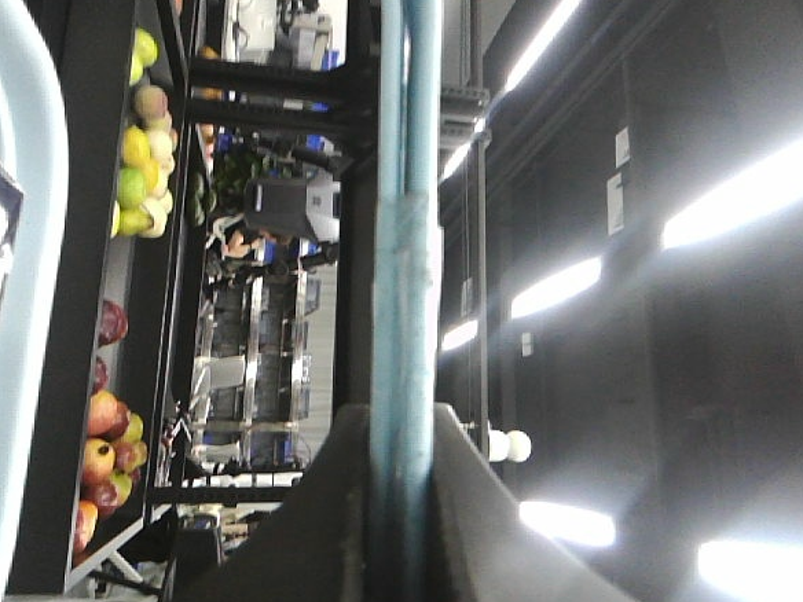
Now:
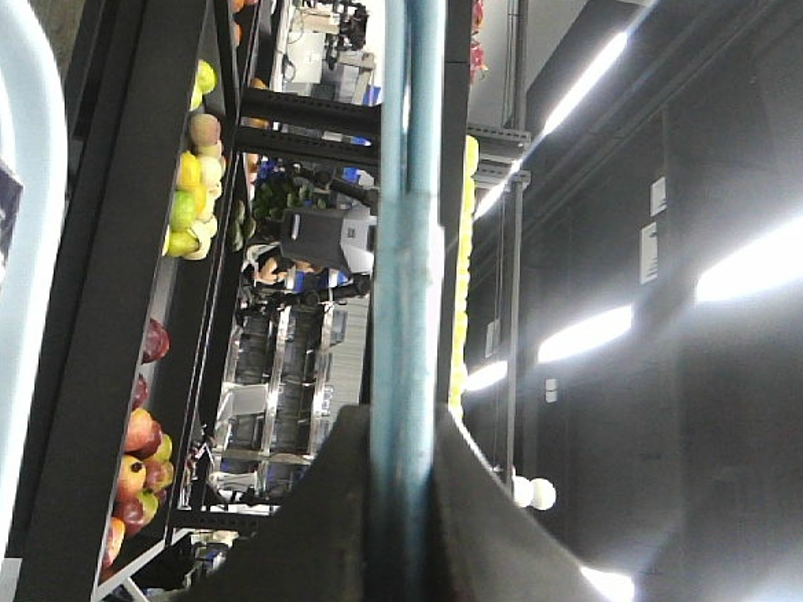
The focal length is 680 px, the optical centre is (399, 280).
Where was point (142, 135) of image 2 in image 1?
[80, 111]
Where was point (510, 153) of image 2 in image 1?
[470, 112]
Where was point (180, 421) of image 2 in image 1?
[150, 400]
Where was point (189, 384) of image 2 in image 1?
[156, 362]
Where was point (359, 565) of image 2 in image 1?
on the gripper
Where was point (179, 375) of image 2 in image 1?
[144, 355]
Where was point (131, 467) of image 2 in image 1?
[98, 451]
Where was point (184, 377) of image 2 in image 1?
[150, 356]
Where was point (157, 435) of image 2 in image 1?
[124, 416]
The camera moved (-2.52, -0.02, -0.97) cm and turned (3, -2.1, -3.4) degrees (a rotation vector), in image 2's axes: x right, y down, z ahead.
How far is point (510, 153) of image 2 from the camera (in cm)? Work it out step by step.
Same point in image 1: (470, 112)
Lens distortion: small
With the camera's turn undone = (470, 112) rotated by (-3, 2.1, 3.4) degrees = (503, 154)
Parallax in x = 503 − 510 = -7 px, too small to triangulate
Depth by eye ≈ 214.9 cm
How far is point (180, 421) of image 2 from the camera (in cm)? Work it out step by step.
Same point in image 1: (150, 400)
Lens distortion: small
With the camera's turn undone = (150, 400) rotated by (-3, 2.1, 3.4) degrees = (168, 421)
Parallax in x = 168 − 180 = -12 px
Pixels from centre = 168 − 399 = -231 px
Depth = (focal length × move right − pixels from centre × move ahead) ÷ parallax = (680 × (-2.52) − (-231) × (-0.97)) ÷ (-12) = (-1713.6 − 224.07) ÷ (-12) = -1937.67 ÷ (-12) = 161.5 cm
